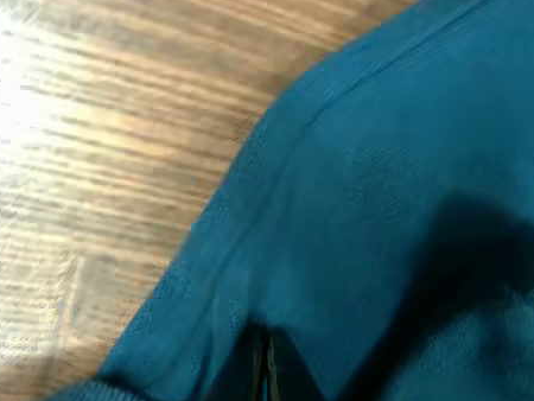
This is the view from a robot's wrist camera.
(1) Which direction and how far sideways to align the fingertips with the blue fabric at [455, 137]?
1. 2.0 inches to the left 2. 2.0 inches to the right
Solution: 2.
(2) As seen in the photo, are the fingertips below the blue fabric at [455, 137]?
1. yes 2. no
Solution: 1.
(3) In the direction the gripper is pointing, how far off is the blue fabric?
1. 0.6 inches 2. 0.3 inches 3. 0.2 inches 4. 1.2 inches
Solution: 4.
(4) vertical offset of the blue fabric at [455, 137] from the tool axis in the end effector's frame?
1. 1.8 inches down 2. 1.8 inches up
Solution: 2.
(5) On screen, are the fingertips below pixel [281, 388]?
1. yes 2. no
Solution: 2.
